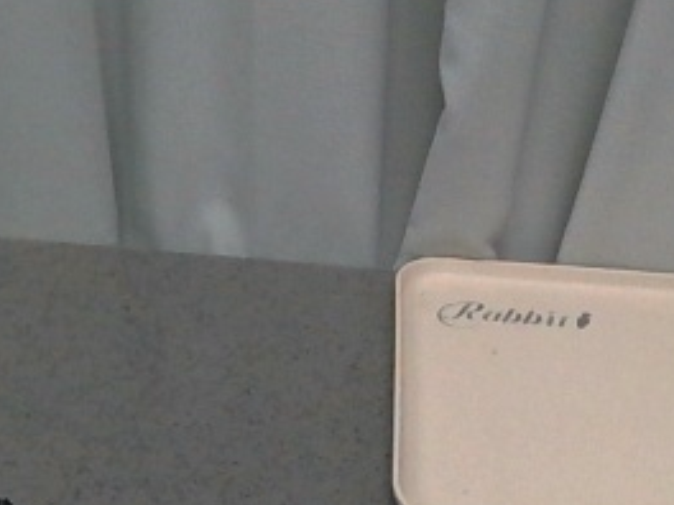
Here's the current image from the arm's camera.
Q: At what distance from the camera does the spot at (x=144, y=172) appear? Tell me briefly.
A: The spot at (x=144, y=172) sits about 695 mm away.
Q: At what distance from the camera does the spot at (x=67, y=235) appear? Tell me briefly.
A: The spot at (x=67, y=235) sits about 722 mm away.
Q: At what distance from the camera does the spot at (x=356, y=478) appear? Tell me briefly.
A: The spot at (x=356, y=478) sits about 515 mm away.
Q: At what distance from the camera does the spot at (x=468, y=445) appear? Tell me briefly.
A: The spot at (x=468, y=445) sits about 542 mm away.
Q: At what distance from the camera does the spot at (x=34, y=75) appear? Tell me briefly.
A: The spot at (x=34, y=75) sits about 665 mm away.
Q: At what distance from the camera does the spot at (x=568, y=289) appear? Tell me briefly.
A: The spot at (x=568, y=289) sits about 698 mm away.
